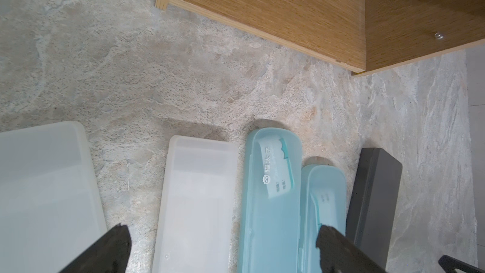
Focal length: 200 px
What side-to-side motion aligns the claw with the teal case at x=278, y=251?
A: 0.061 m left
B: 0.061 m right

B

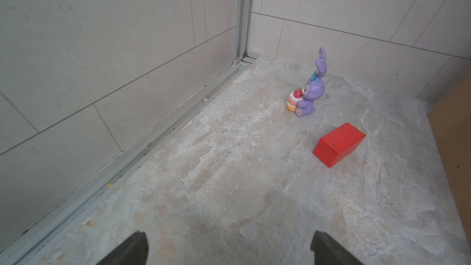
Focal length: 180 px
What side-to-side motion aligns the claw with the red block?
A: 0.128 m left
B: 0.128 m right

B

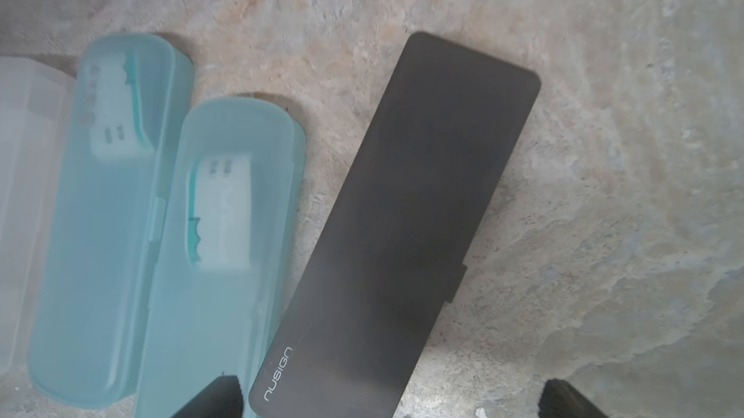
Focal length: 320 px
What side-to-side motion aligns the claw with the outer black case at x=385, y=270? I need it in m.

0.004 m left

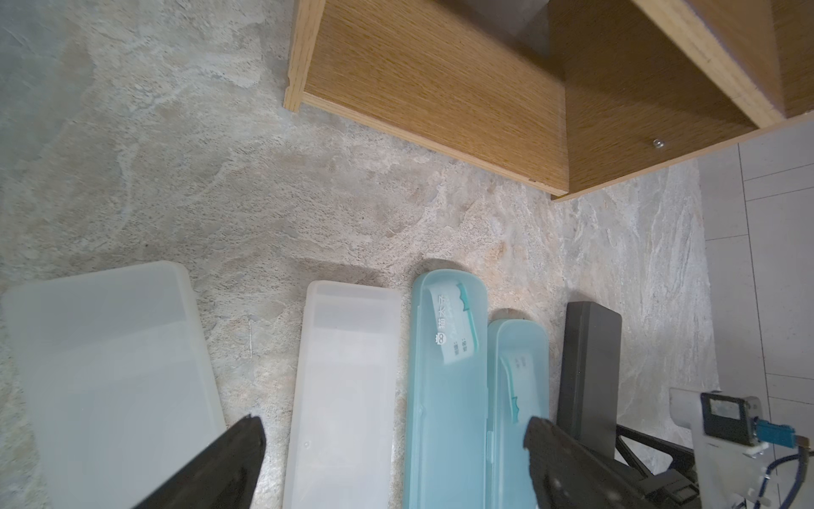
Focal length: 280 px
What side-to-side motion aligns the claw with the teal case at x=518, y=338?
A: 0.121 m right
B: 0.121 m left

A

